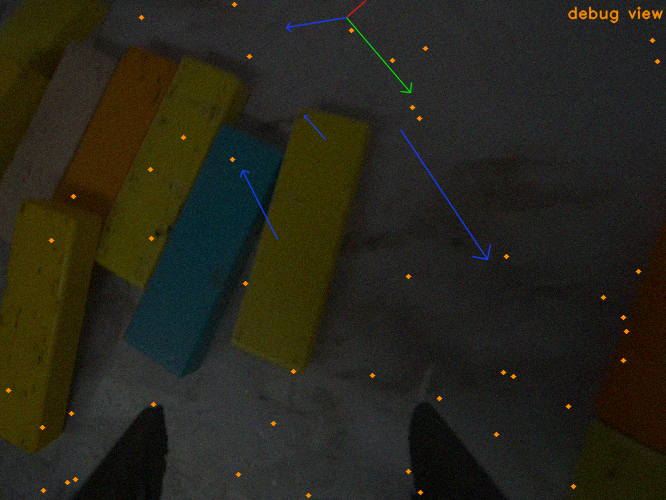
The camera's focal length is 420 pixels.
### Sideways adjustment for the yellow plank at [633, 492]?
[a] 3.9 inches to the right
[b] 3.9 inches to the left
a

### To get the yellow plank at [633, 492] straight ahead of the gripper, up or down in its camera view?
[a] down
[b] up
a

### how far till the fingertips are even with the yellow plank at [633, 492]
0.4 inches

